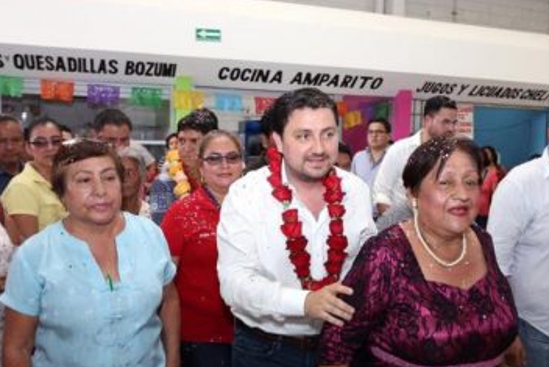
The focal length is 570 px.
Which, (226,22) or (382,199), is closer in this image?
(382,199)

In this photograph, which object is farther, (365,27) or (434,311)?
(365,27)

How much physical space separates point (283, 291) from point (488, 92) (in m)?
6.39

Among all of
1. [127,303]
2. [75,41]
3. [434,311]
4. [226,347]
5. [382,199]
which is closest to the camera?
[434,311]

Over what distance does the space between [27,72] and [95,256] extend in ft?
15.1

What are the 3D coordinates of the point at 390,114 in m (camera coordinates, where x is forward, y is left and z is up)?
(7.02, -1.46, 0.85)

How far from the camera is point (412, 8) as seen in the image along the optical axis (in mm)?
9165

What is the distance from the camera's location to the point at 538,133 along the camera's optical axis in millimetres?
7999

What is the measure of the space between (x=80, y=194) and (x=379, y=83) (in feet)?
17.7

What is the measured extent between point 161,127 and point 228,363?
524 cm

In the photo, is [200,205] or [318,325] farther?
[200,205]

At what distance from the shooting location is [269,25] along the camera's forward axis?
6.20 m

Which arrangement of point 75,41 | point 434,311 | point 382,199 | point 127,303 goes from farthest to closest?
point 75,41 → point 382,199 → point 127,303 → point 434,311

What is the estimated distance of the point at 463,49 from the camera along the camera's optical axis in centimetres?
683

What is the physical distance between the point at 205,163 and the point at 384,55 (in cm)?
458

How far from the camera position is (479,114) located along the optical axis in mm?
8413

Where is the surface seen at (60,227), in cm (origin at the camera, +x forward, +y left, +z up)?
(176, 63, -13)

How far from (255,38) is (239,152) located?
3.88m

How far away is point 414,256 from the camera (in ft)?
4.75

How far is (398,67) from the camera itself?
6.57 meters

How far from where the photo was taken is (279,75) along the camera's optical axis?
639 cm

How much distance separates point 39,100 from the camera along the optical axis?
6757 mm

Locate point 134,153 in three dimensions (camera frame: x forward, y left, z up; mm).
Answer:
(3084, 722, 152)
